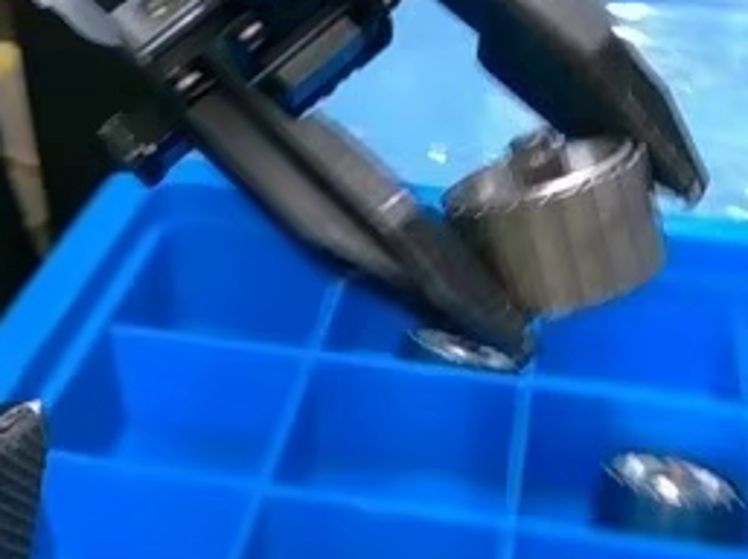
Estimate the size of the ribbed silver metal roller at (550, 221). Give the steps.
Real span ≈ 3.1 cm
Edge pixels: (471, 242), (649, 197)
Span in pixels = √((649 − 471)² + (242 − 197)²) = 184 px
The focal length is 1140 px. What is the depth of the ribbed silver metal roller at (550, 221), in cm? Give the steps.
Distance = focal length × real span ÷ span in pixels = 1140 × 3.1 ÷ 184 = 19.2 cm
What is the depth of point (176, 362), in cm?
28.5
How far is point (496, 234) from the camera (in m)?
0.19
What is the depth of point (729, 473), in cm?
26.4
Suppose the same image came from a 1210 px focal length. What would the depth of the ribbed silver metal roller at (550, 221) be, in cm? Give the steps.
Distance = focal length × real span ÷ span in pixels = 1210 × 3.1 ÷ 184 = 20.4 cm
